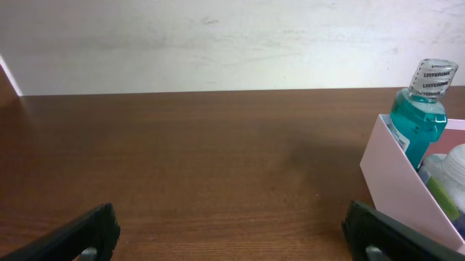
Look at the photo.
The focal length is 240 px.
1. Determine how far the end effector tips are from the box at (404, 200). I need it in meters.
The fingertips are 0.253 meters from the box at (404, 200).
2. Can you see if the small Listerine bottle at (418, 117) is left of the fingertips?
No
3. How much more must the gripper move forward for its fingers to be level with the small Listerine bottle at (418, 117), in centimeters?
Looks like 16.1 centimeters.
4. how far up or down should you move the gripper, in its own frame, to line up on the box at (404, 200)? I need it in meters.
The gripper's vertical error to the box at (404, 200), expressed in its own frame, is 0.110 meters down.
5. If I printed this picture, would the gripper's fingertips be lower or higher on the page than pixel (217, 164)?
The gripper's fingertips are lower in the picture.
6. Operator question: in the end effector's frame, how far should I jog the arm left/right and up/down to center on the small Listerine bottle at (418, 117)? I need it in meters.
The sideways and vertical offset from the gripper's axis to the small Listerine bottle at (418, 117) is 0.199 meters right and 0.025 meters down.
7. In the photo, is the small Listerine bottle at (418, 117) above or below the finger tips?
In the photo, the small Listerine bottle at (418, 117) is above the finger tips.
